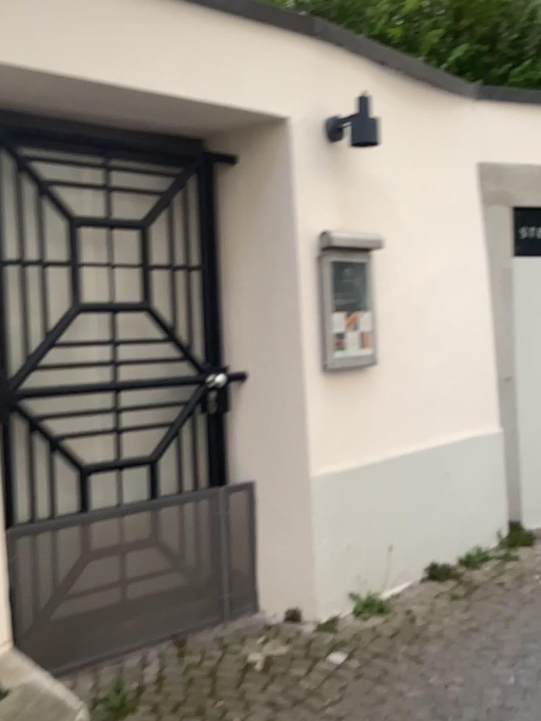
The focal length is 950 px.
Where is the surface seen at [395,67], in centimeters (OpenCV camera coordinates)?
(62, -146, 471)

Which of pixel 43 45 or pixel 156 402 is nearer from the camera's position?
pixel 43 45

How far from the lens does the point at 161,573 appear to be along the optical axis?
3.82m

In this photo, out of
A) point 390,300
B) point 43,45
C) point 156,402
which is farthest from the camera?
point 390,300

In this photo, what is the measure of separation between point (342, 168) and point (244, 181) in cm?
47

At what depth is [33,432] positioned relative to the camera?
354cm

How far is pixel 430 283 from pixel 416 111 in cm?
89

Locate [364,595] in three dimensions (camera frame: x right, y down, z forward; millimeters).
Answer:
(414, 1038, 4190)

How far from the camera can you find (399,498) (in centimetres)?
446

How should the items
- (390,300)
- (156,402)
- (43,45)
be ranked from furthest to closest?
(390,300) → (156,402) → (43,45)

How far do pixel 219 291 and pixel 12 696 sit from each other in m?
2.15

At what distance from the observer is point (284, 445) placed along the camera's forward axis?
4.00 meters

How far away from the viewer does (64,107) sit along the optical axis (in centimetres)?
345

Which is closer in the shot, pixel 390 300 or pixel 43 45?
pixel 43 45

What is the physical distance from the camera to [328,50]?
4182 millimetres

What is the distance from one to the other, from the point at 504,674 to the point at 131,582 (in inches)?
57.1

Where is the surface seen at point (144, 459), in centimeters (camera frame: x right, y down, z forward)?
(-52, 41, 390)

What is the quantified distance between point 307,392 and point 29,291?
120 cm

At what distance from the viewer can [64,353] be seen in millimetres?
3657

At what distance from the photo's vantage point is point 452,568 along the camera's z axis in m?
4.64

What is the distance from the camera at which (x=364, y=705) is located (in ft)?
10.6

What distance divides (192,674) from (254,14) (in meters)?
2.56
